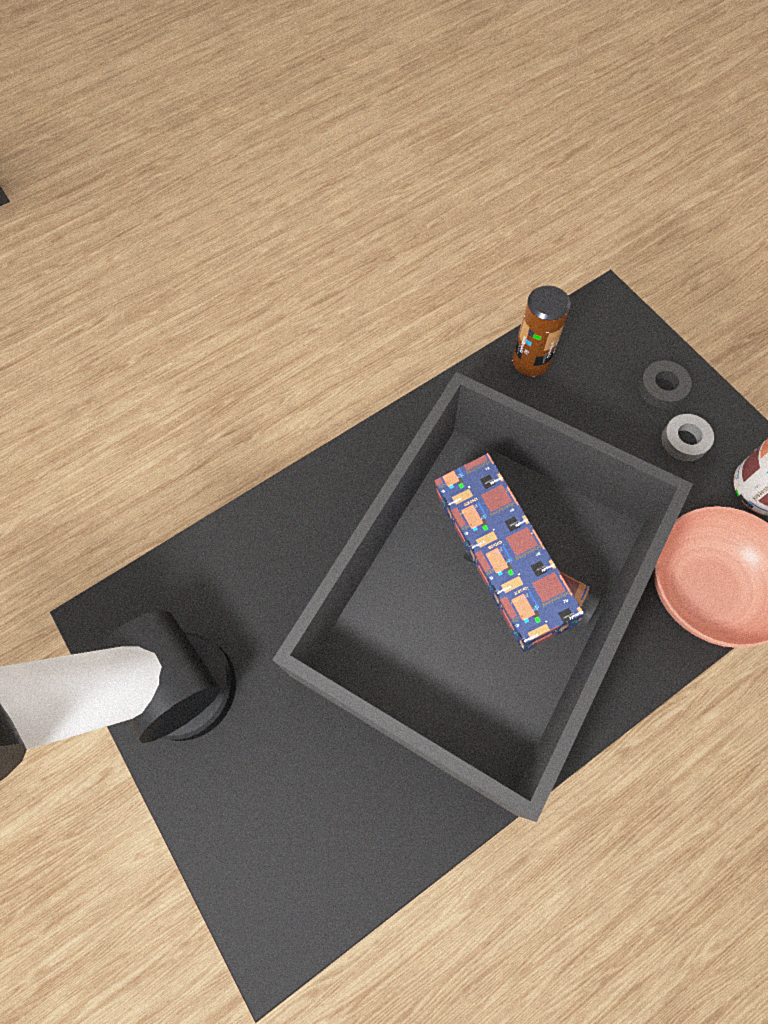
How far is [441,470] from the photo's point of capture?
0.897m

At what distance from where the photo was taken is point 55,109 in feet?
7.086

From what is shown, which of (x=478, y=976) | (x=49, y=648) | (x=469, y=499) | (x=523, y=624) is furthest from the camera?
(x=49, y=648)

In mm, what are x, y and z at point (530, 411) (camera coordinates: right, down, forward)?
(173, -118, 794)

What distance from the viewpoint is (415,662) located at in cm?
80.5

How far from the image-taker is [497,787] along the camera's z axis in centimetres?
64.4

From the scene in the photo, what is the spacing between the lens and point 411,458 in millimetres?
775

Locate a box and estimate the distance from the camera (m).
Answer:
(508, 553), 0.725 m

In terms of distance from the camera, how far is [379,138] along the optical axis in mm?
2072

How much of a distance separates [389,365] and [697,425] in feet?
3.275

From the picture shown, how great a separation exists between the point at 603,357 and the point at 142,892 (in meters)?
1.306

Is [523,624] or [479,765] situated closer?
[523,624]

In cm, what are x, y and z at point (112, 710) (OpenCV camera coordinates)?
(-24.6, 18.0, 60.9)

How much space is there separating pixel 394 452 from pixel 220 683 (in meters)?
0.371

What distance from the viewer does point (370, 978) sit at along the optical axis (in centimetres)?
126.6

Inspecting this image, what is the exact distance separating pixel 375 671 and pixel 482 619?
0.144 metres

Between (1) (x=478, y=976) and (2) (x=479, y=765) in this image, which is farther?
(1) (x=478, y=976)

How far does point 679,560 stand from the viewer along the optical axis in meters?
0.840
